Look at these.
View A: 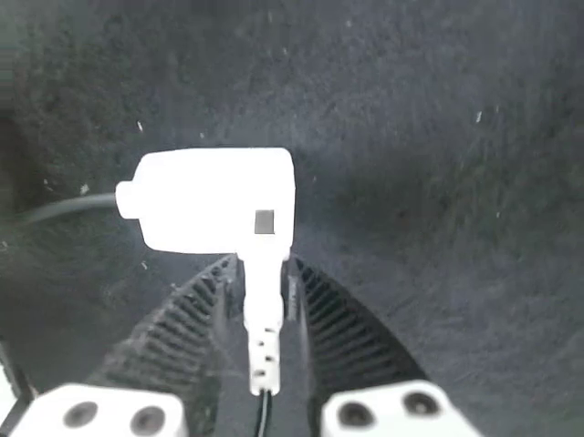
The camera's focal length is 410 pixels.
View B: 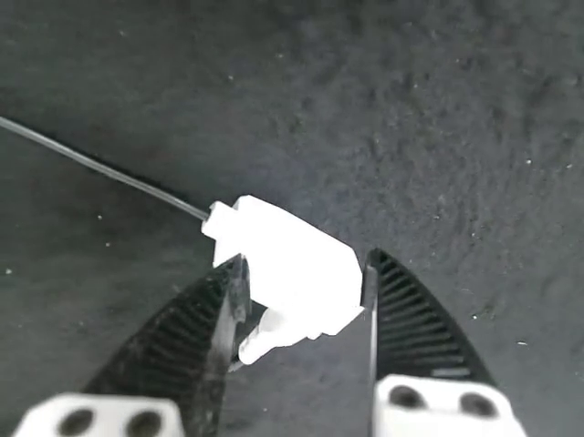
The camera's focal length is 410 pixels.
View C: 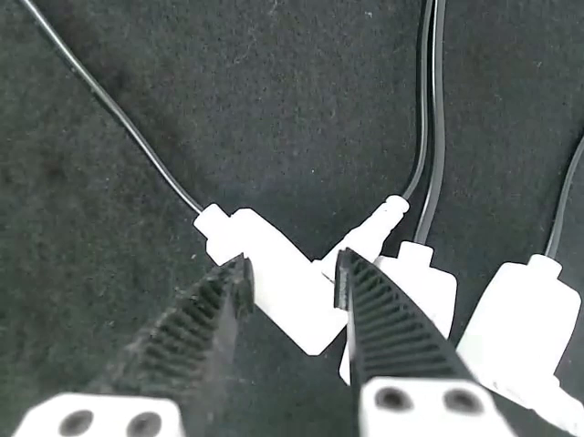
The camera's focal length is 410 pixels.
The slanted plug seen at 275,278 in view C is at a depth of 12.9 cm.
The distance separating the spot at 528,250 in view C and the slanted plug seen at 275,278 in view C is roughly 10.8 cm.
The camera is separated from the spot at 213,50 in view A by 11.2 cm.
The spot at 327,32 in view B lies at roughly 11.5 cm from the camera.
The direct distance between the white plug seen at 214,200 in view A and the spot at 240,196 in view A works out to 0.8 cm.
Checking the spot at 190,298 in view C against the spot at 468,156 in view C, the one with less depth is the spot at 190,298 in view C.
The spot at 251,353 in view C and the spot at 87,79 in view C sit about 10.7 cm from each other.
